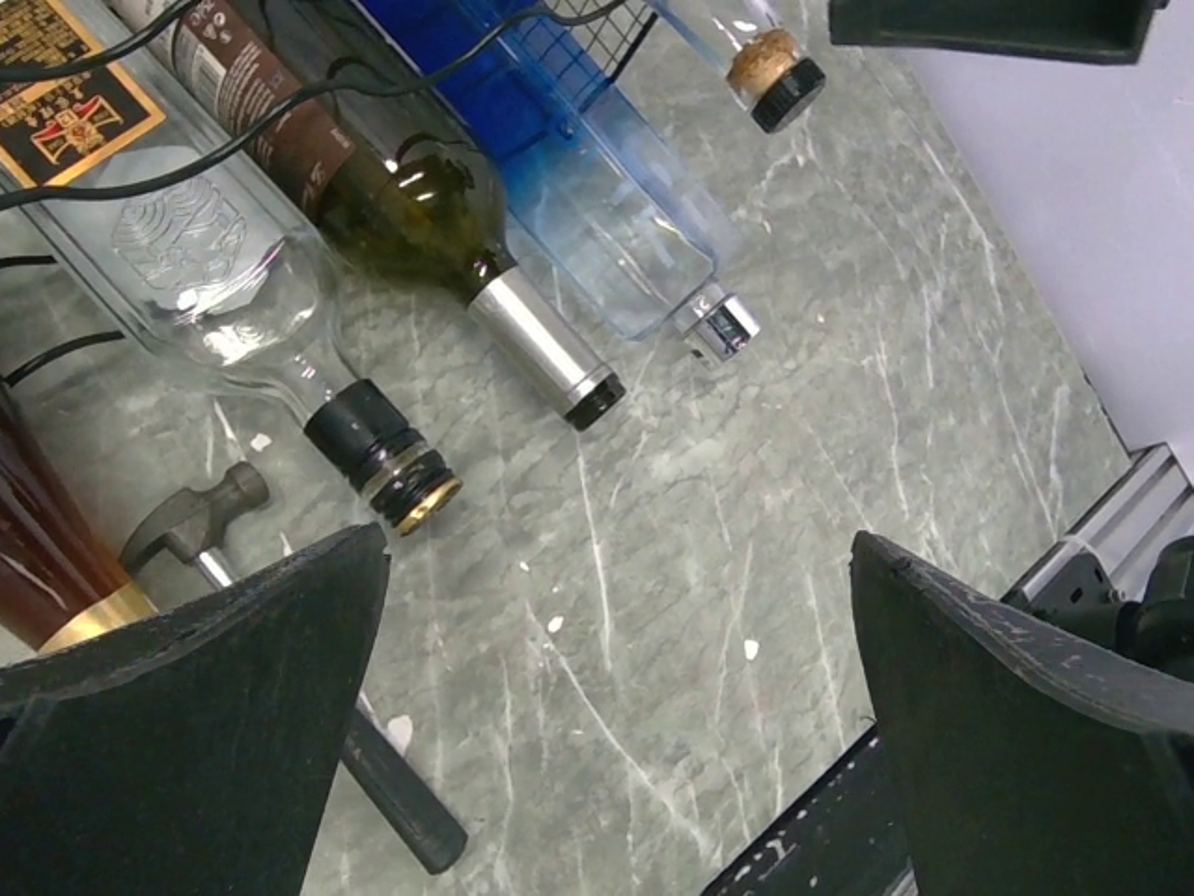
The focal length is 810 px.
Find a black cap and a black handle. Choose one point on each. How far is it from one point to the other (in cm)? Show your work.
Black cap: at (801, 83), depth ~ 28.1 cm
Black handle: at (433, 835), depth ~ 29.4 cm
Difference in the image plane ~ 30.1 cm
Depth difference = 29.4 - 28.1 = 1.3 cm
Straight-line distance = sqrt(difference in the image plane**2 + depth difference**2) = sqrt(30.1**2 + 1.3**2) = 30.1 cm
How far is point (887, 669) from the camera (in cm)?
12.8
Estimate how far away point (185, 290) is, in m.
0.242
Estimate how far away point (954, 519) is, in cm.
51.3
